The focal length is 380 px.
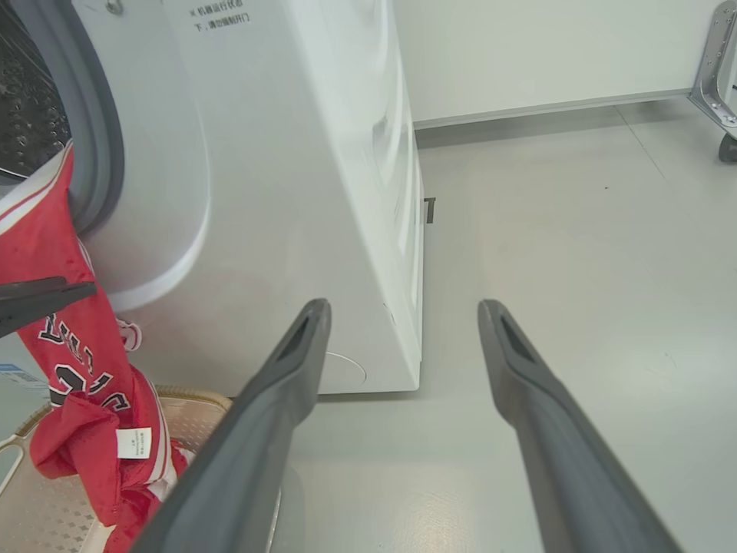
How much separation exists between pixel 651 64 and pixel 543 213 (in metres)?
0.37

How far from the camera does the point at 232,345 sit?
386mm

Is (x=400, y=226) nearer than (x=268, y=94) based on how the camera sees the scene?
No

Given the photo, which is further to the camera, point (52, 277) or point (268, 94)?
point (52, 277)

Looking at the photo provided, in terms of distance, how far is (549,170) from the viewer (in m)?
0.73

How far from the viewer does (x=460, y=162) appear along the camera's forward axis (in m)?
0.84

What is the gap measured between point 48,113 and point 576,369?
0.77 metres

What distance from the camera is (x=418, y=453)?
41.0 centimetres

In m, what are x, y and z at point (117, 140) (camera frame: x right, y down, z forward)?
(-0.161, -0.086, 0.253)

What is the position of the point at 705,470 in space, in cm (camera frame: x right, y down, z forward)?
(32.5, 18.6, 32.6)

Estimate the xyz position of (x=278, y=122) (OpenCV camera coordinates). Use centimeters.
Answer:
(-5.0, -8.5, 21.8)

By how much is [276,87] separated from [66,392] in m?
0.31

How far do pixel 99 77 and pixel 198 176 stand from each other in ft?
0.23

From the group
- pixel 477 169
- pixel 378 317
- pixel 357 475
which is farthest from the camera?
pixel 477 169

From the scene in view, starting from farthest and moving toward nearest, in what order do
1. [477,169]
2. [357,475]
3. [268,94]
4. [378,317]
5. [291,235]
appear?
1. [477,169]
2. [357,475]
3. [378,317]
4. [291,235]
5. [268,94]

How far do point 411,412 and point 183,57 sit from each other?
0.40 m

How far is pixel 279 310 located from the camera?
33.8 cm

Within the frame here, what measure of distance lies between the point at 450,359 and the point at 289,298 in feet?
0.84

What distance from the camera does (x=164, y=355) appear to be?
0.41 meters

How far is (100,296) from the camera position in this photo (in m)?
0.30

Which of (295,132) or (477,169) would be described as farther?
(477,169)

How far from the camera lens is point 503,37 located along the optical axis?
0.70 metres

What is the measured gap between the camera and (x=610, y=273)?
1.726ft
